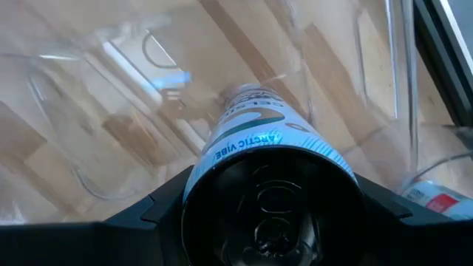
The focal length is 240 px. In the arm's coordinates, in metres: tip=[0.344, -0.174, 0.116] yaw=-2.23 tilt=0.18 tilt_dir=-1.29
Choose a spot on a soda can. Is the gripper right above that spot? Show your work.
Soda can: at (258, 144)
Going straight down, the gripper lands at: (263, 173)
Gap right in the image ≈ -0.010 m
Gap up in the image ≈ 0.025 m
Image right, in the arm's axes = (cos(yaw), sin(yaw)) = (cos(-2.23), sin(-2.23)) = (-0.612, -0.790)
Image up, in the arm's axes = (-sin(yaw), cos(yaw)) = (0.790, -0.612)
Move = gap right × image right + gap up × image up = -0.010 × (-0.612, -0.790) + 0.025 × (0.790, -0.612) = (0.026, -0.007) m
New position = tip + move = (0.344, -0.174) + (0.026, -0.007) = (0.370, -0.181) m
Distance to move = √(0.026² + (-0.007)²) = 0.027 m
Lined up (within 0.02 m)? 0.027 ≥ 0.02, so no
